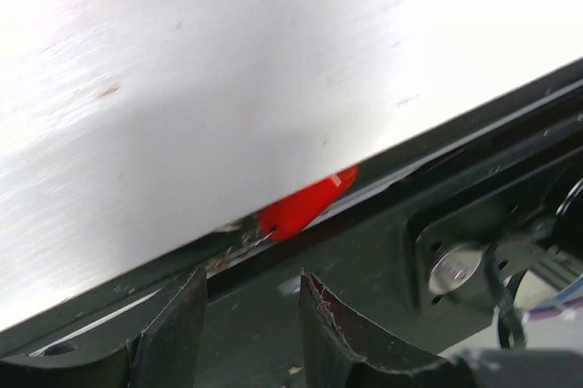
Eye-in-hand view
Tell me the along-axis distance from the gripper's tips to the red-tagged key near (284, 218). (in cm)
Answer:
About 2.3 cm.
What is the lateral distance, with direction, from the gripper tips to the red-tagged key near (284, 218)? (in cm)
Answer:
From here, 1.3 cm right.
